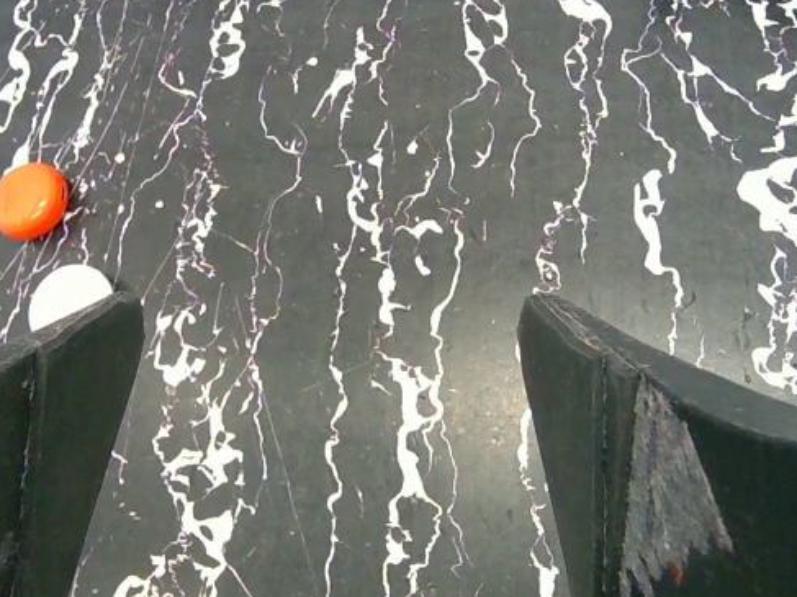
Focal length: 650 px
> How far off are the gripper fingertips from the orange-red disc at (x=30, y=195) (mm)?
Around 311 mm.
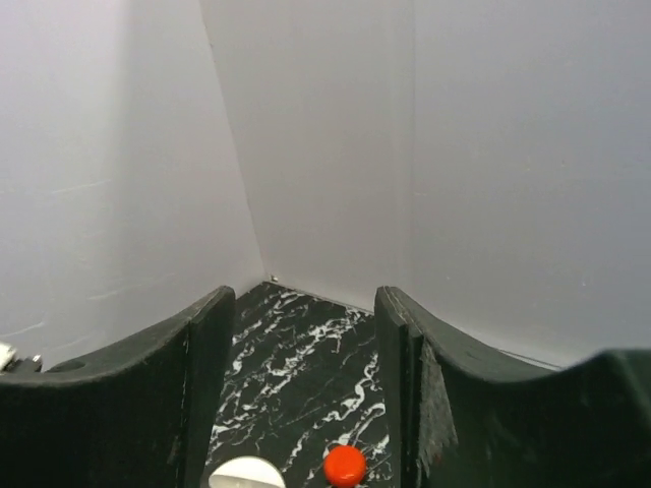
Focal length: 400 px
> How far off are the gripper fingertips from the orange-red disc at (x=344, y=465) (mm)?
Around 389 mm.
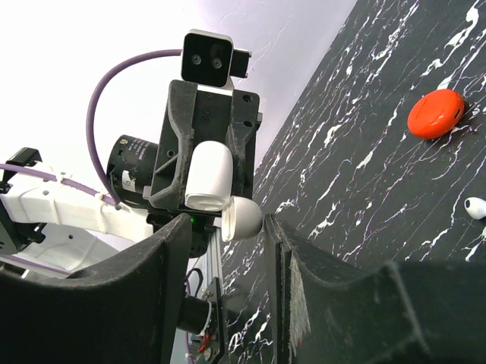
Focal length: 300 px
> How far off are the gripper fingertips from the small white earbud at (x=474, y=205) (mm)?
Around 180 mm.
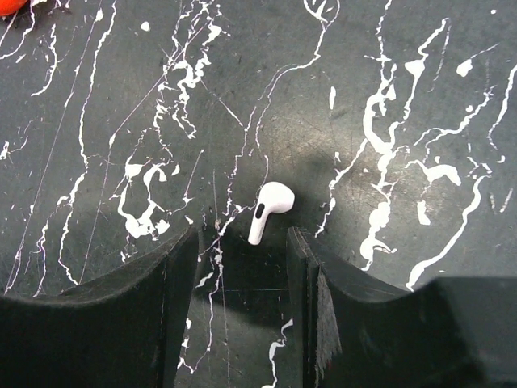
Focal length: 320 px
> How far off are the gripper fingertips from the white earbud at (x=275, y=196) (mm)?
Around 24 mm.
